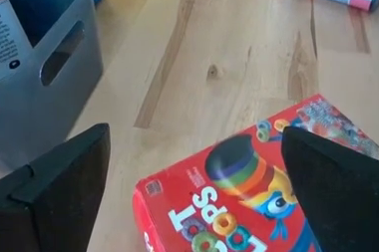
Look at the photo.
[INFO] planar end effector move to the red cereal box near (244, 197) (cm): right 2.6 and down 4.9
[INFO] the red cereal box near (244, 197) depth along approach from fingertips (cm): 2.8
